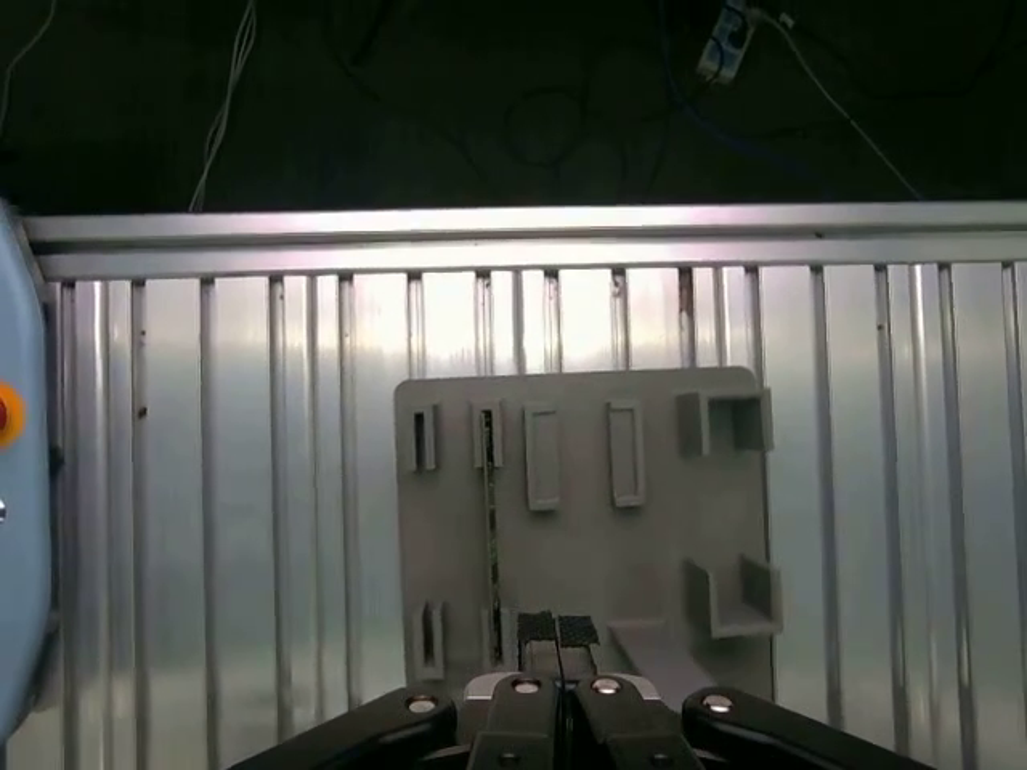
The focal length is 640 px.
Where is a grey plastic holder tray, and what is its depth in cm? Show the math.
Pixel: (626, 490)
Edges: (402, 545), (764, 530)
Apparent size = sqrt((764 - 402)^2 + (545 - 530)^2) = 362 px
Real size ≈ 20.6 cm
Depth = focal length * real size / apparent size = 640 * 20.6 / 362 = 36.4 cm
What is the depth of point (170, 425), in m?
0.362
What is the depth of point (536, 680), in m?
0.122
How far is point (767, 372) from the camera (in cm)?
37.4
